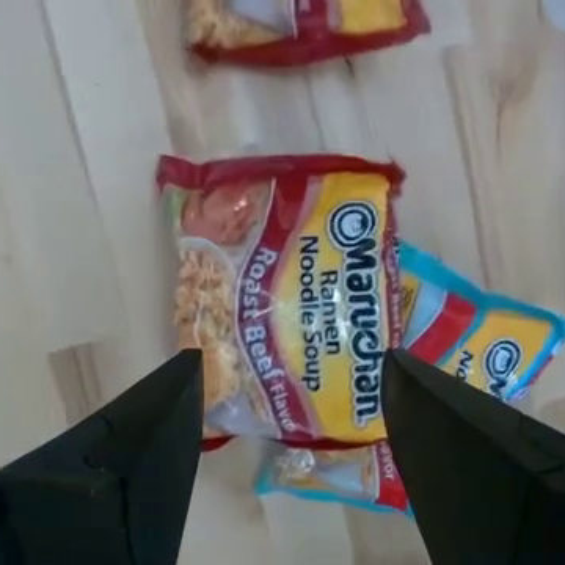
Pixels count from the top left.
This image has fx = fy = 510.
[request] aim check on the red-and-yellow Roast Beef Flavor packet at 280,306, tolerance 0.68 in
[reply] Nope
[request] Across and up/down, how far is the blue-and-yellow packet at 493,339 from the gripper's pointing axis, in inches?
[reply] Right by 4.4 in and down by 2.3 in
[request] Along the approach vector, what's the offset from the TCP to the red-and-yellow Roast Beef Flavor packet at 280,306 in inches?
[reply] Approx. 4.8 in
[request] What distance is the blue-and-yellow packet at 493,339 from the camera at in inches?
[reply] Approx. 10.0 in
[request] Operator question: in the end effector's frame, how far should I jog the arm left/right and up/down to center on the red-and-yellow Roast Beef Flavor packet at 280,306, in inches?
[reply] Right by 0.2 in and down by 1.4 in
